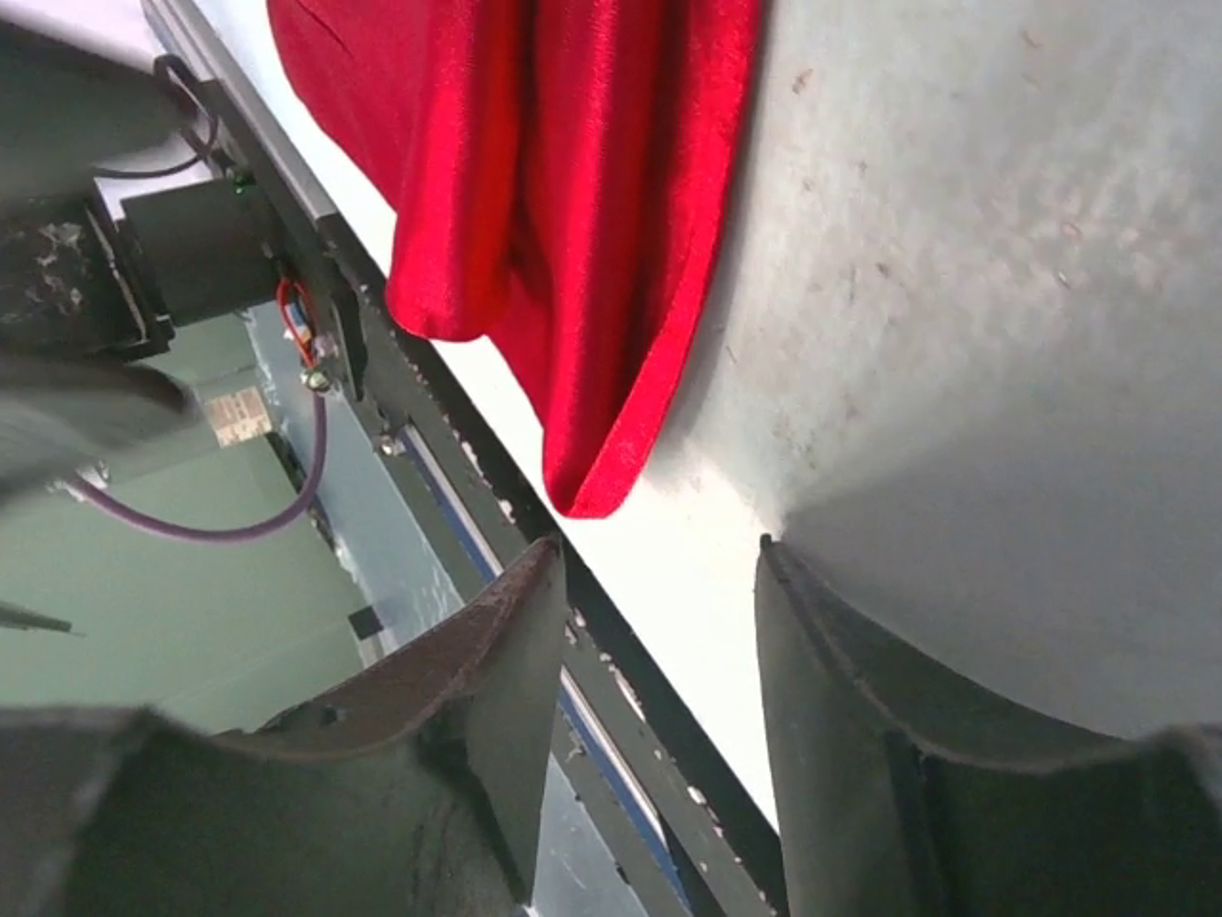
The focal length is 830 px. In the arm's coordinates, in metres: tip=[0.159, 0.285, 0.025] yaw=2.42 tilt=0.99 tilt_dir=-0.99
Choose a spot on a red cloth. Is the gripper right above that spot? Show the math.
Red cloth: at (535, 115)
Going straight down, the gripper lands at: (736, 516)
Error right in the picture ≈ -0.054 m
Error up in the picture ≈ 0.062 m
Picture right, in the arm's axes = (cos(yaw), sin(yaw)) = (cos(2.42), sin(2.42)) = (-0.751, 0.661)
Picture up, in the arm's axes = (-sin(yaw), cos(yaw)) = (-0.661, -0.751)
Move = error right · picture right + error up · picture up = -0.054 · (-0.751, 0.661) + 0.062 · (-0.661, -0.751) = (0.000, -0.082) m
New position = tip + move = (0.159, 0.285) + (0.000, -0.082) = (0.159, 0.203) m
Length of the move = √(0.000² + (-0.082)²) = 0.082 m
Lined up (within 0.02 m)? 0.082 ≥ 0.02, so no
